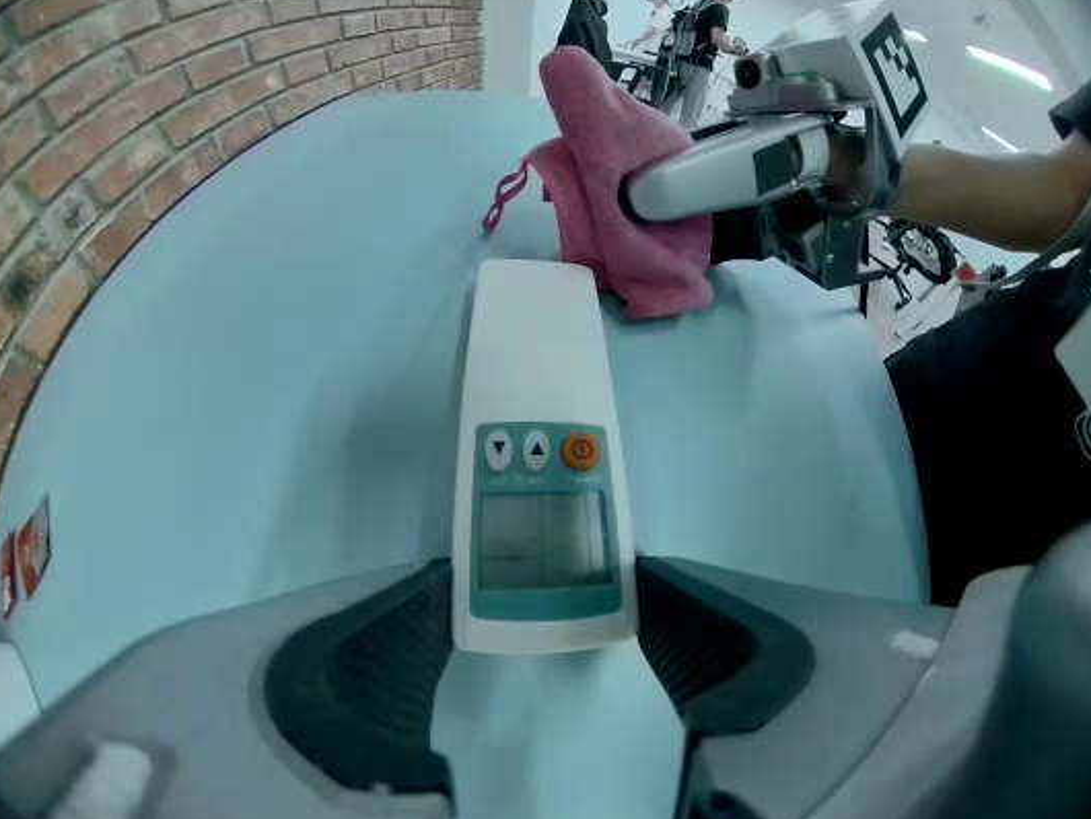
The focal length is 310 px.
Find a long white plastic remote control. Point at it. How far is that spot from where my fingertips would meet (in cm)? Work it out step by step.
Where the fingertips would meet: pixel (567, 550), depth ~ 11.0 cm
Long white plastic remote control: pixel (538, 429), depth ~ 10.0 cm
Forward = object depth - fingertip depth = 10.0 - 11.0 = -1.0 cm
Right of the fingertips ~ -1.0 cm
Down from the fingertips ~ -4.6 cm
Total distance = sqrt(forward**2 + right**2 + down**2) = sqrt((-1.0)**2 + (-1.0)**2 + (-4.6)**2) = 4.8 cm
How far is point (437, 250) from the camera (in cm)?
16.7
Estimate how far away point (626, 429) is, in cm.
12.6
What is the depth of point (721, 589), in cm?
6.0
